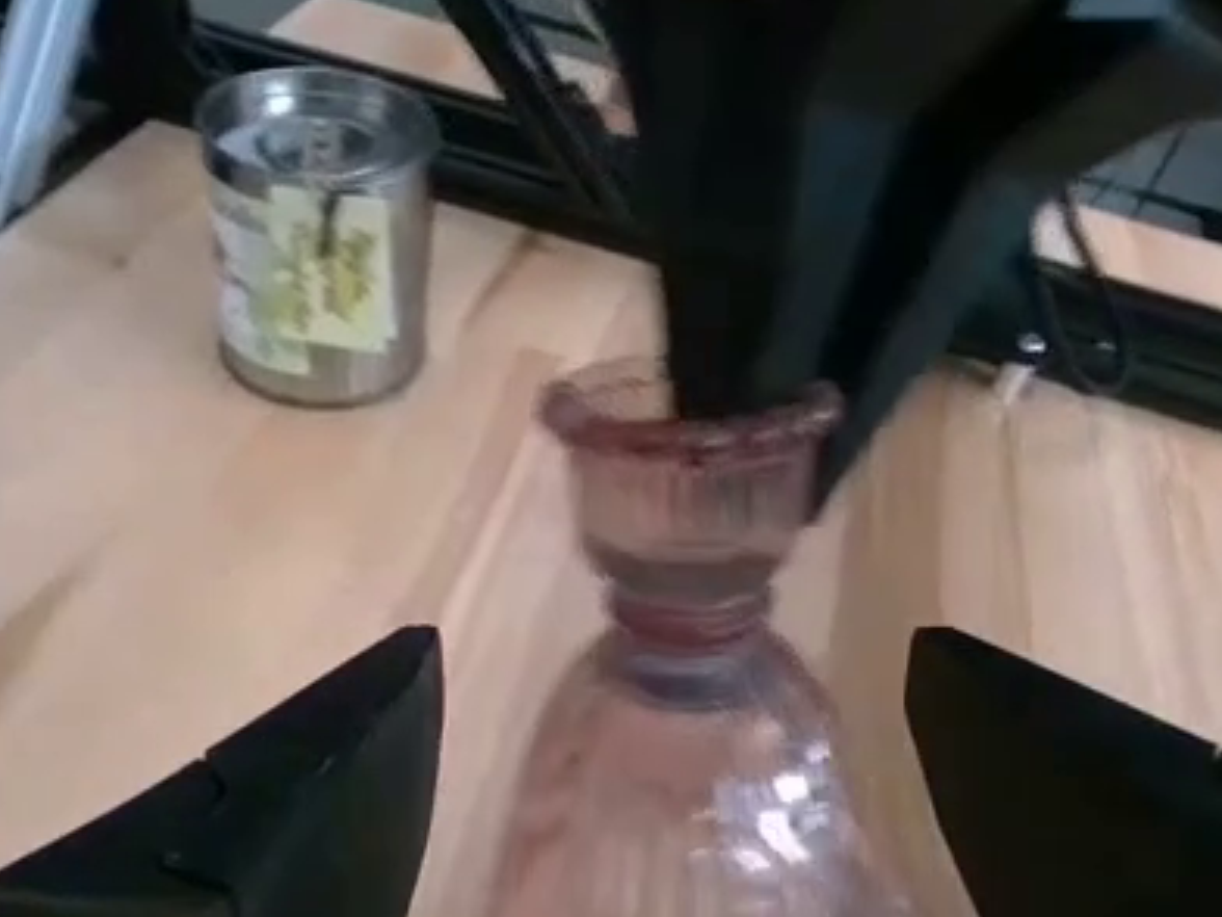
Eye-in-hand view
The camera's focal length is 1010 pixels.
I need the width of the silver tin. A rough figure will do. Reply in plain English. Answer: Somewhere near 66 millimetres.
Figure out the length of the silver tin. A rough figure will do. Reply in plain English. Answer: Estimated 111 millimetres.
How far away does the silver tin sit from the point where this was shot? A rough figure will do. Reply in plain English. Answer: It's about 315 millimetres away.
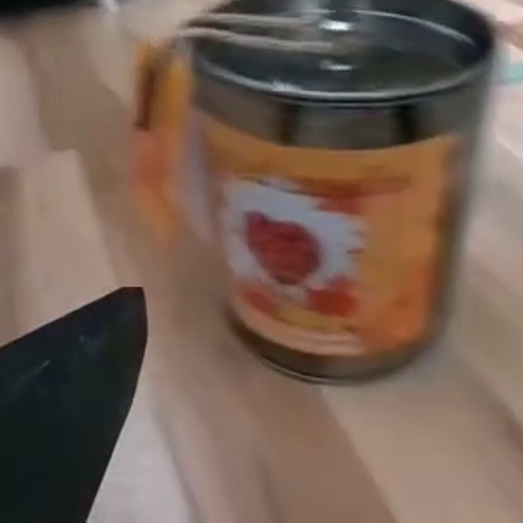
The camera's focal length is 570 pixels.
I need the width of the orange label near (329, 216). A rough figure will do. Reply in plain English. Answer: Somewhere near 56 millimetres.
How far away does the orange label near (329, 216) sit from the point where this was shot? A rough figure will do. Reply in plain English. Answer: It's about 127 millimetres away.
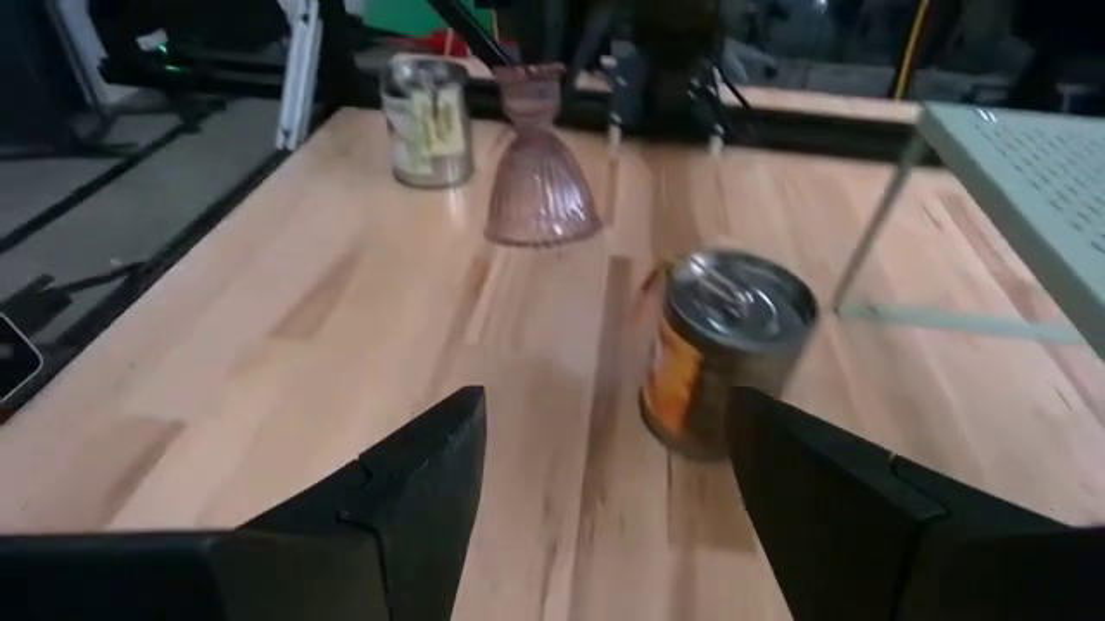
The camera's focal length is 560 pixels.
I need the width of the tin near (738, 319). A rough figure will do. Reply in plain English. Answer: Somewhere near 65 millimetres.
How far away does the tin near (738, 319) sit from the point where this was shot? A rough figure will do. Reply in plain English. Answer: It's about 264 millimetres away.
